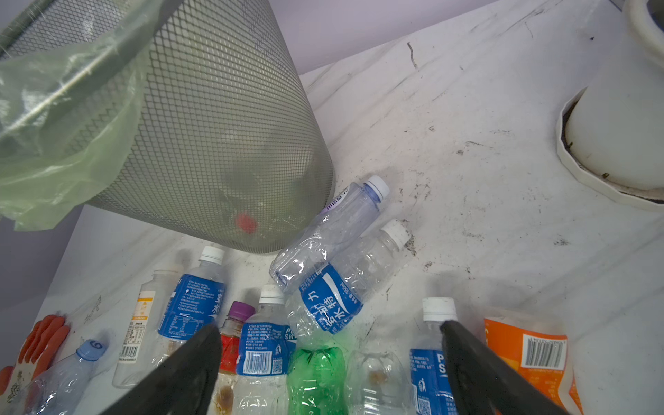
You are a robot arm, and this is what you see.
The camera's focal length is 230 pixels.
If a scanner read this picture from top to bottom, which of the white-capped bottle near 349,215 or the green plastic bottle near 316,374 would get scanned last? Answer in JSON. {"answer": "the green plastic bottle"}
Sorting by position in the frame with the highest in the image listed first, which of the white-capped bottle near 349,215 or the green plastic bottle near 316,374 comes first? Answer in JSON. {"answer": "the white-capped bottle"}
